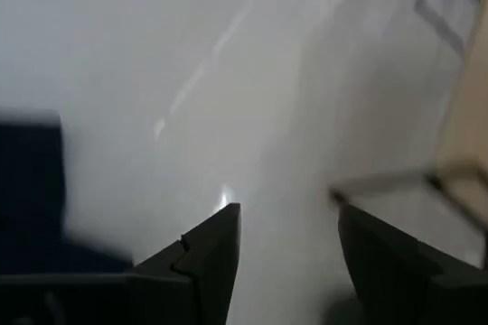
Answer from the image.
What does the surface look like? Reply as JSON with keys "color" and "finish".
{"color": "light grey", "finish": "shiny"}
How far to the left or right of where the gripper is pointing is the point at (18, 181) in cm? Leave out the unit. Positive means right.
-21.4
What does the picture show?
A blurry view past two black gripper fingers of a shiny light grey surface, with a dark navy shape on the left and a thin dark frame and a tan area on the right.
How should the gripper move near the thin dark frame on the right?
Slowly, without bumping it.
